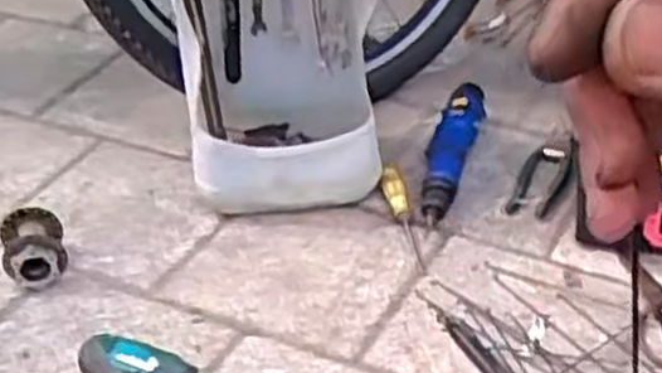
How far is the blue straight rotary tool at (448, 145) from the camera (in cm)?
128.4
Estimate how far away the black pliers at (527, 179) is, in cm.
130.9
